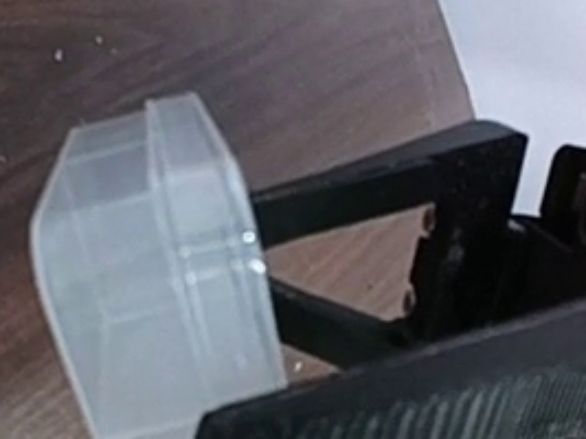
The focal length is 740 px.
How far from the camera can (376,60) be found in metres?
0.465

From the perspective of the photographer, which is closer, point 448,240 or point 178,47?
point 448,240

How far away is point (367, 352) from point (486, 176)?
0.151 feet

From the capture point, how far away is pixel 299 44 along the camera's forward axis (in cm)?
38.2

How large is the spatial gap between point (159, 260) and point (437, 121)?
1.553ft

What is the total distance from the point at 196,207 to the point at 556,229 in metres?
0.099

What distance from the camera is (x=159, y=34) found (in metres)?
0.284

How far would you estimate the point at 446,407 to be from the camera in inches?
2.88

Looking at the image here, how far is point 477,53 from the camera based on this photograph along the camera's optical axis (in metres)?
0.658

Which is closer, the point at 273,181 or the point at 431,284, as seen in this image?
the point at 431,284

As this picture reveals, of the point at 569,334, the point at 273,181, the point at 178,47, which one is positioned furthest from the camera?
the point at 273,181

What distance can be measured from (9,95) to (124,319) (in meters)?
0.148

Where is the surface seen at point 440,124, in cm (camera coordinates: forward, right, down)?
(54.7, 11.0, -7.3)

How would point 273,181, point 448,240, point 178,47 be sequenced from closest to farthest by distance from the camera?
point 448,240, point 178,47, point 273,181

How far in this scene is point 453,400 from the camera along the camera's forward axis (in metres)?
0.073

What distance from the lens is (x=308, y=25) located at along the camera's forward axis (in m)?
0.396

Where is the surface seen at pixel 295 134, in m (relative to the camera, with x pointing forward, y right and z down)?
(0.358, 0.001, -0.041)

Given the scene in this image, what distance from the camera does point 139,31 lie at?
274 mm

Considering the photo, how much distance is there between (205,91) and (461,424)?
247 millimetres

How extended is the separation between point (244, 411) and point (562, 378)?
3.4 cm

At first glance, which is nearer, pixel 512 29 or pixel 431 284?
pixel 431 284

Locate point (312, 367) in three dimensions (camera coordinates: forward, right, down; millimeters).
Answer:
(321, 9, 65)

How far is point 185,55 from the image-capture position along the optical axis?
0.296 m
